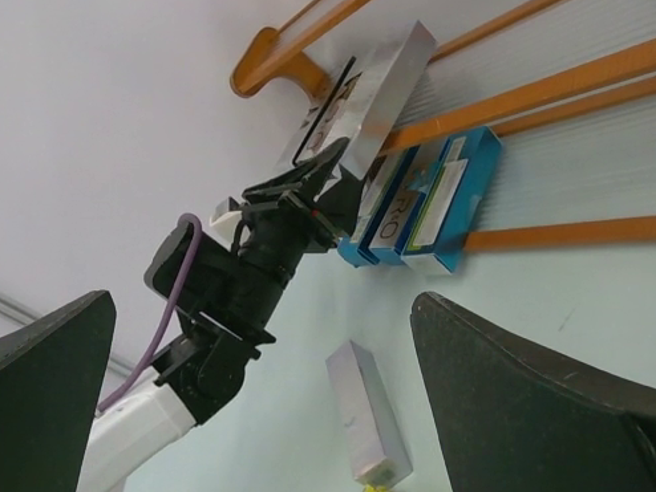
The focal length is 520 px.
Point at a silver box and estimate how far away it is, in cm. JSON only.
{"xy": [381, 464], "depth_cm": 47.8}
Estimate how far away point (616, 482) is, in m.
0.063
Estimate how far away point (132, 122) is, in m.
0.780
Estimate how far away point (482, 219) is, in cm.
58.4
